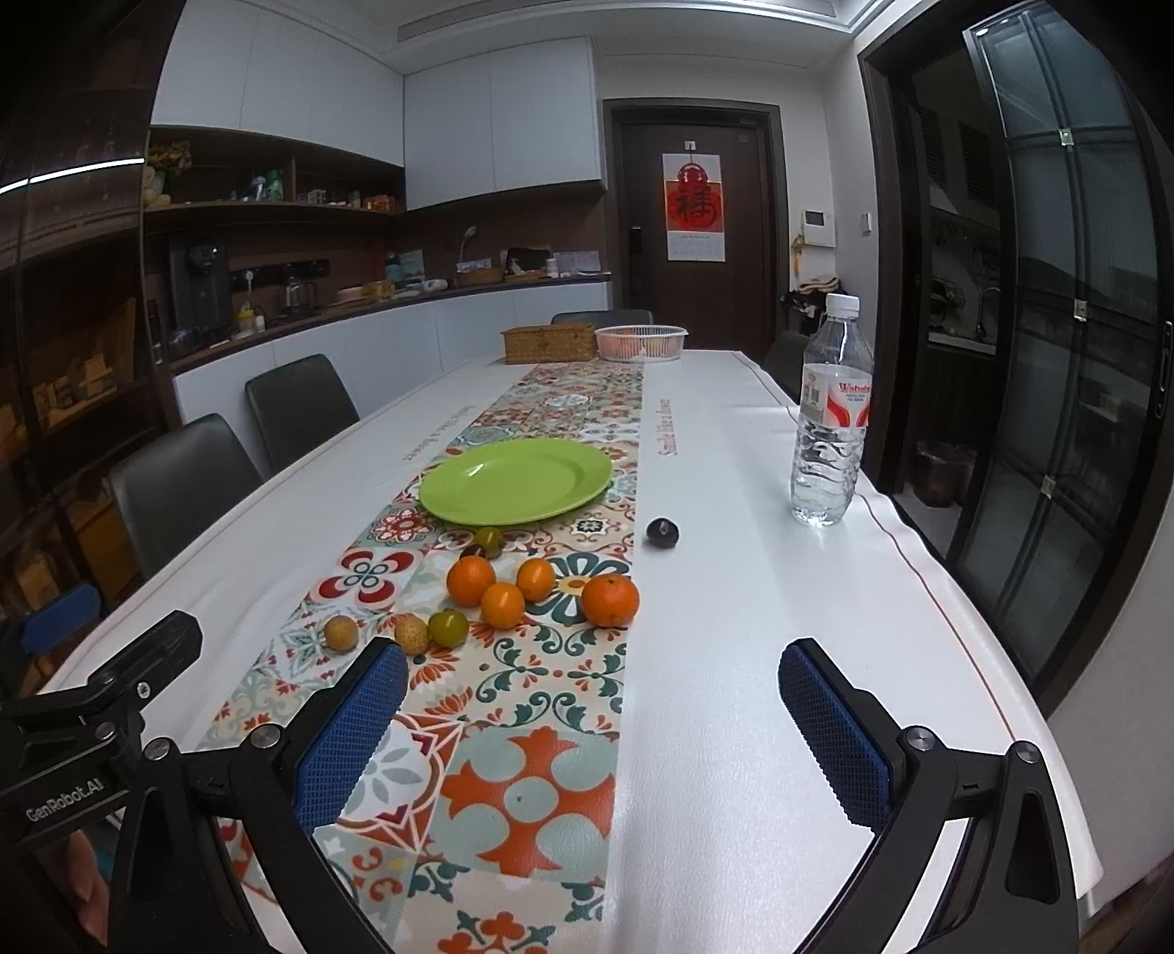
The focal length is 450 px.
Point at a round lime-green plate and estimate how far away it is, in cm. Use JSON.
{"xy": [532, 478], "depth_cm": 52.3}
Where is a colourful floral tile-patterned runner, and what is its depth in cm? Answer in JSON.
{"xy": [475, 826], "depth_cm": 18.0}
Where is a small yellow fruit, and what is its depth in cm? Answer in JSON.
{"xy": [413, 637], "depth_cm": 28.1}
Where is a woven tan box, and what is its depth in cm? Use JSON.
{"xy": [536, 343], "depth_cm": 121.0}
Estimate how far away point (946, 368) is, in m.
1.59
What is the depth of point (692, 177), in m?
2.02
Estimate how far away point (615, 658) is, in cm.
28.6
